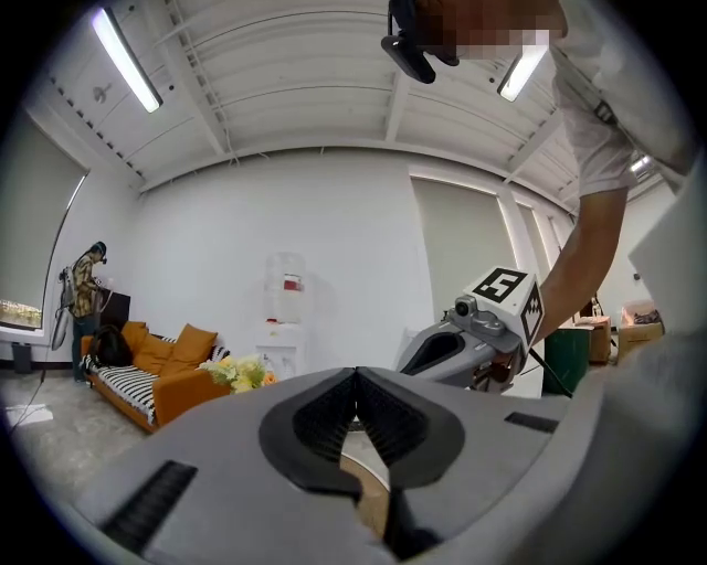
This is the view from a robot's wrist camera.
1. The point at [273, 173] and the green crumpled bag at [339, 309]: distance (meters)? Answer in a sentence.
I can't tell, because I don't see any green crumpled bag.
